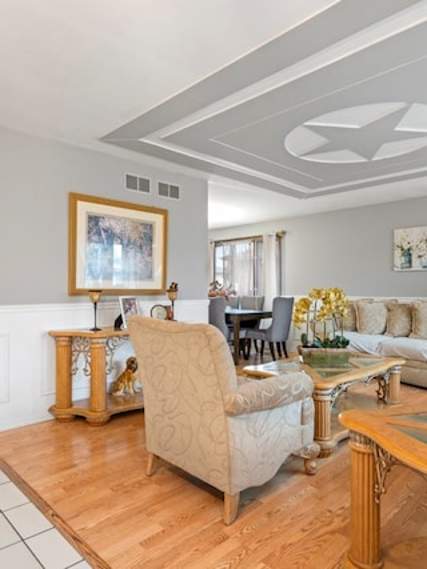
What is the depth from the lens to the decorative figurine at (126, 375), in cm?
369.5
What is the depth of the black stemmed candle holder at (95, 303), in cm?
342.4
